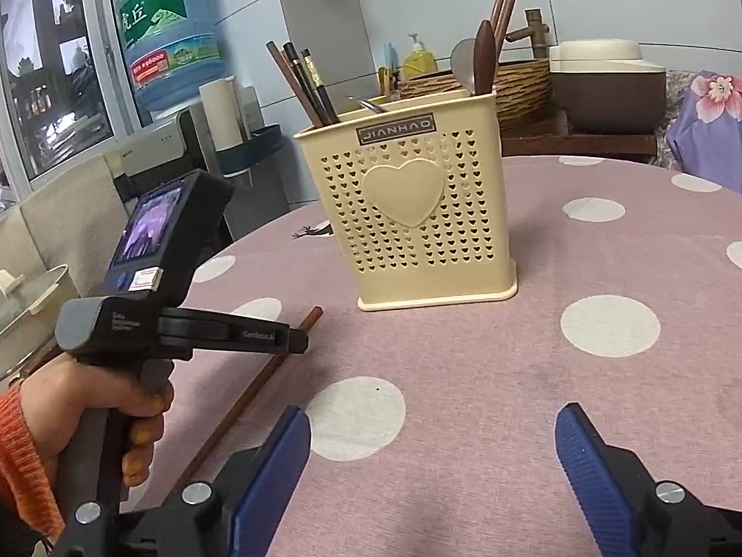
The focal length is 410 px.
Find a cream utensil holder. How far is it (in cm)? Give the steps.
Pixel: (407, 182)
Opposite edges: (327, 213), (504, 192)
Size in pixels = √((504 − 327)² + (213 − 192)²) = 178 px
Physical size ≈ 12.9 cm
Distance from the camera = focal length × physical size ÷ size in pixels = 410 × 12.9 ÷ 178 = 29.7 cm
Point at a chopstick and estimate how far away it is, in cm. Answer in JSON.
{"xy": [273, 52], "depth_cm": 27.1}
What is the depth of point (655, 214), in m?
0.389
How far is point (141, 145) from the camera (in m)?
0.788
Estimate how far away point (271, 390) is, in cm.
28.1
